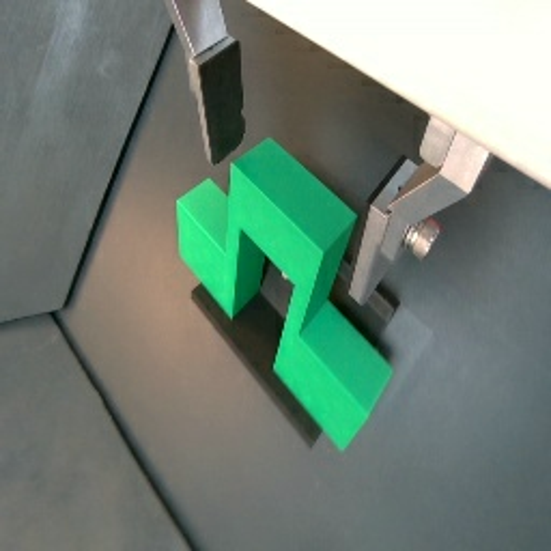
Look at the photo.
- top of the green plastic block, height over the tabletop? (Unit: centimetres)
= 9.4
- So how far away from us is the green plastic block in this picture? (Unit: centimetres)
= 16.4
